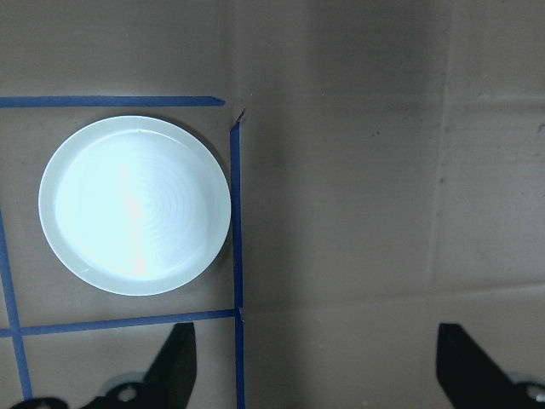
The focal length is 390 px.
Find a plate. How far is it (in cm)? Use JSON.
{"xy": [134, 198], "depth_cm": 40.3}
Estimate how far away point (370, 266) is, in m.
0.470
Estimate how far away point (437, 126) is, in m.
0.445
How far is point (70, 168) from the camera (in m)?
0.385
